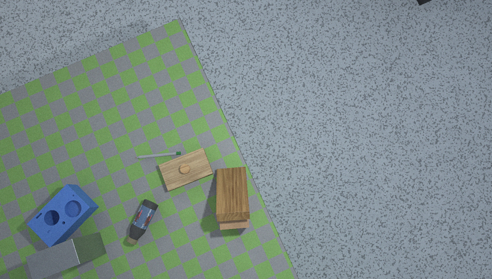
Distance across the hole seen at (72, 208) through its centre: 0.05 m
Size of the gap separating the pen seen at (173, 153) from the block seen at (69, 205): 0.17 m
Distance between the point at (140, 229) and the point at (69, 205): 0.21 m
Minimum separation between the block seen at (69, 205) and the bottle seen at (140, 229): 0.11 m
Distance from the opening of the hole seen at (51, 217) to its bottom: 0.06 m
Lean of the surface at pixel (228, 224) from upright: 90°
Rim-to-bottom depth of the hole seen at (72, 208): 0.02 m
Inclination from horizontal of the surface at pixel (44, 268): 0°
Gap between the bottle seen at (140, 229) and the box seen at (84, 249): 0.07 m
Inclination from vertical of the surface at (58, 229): 90°
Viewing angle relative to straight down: 8°
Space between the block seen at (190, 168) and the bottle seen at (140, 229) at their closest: 0.05 m
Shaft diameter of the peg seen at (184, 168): 0.03 m
